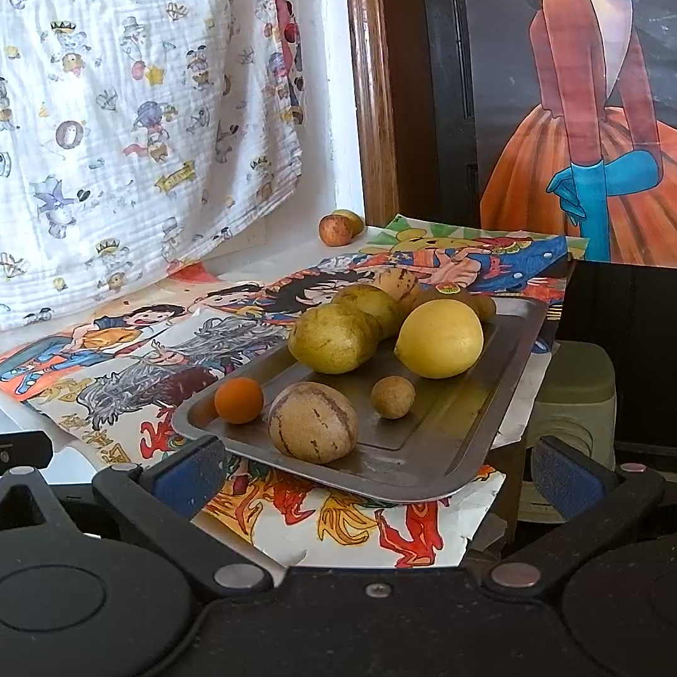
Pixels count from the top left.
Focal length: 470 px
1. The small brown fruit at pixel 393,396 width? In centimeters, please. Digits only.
3
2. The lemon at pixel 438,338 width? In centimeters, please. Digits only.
6
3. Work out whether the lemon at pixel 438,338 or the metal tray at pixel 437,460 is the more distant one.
lemon
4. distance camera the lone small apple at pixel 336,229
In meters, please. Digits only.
0.82
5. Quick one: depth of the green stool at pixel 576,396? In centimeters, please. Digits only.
80
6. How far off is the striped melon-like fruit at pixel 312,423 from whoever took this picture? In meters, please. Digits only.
0.24
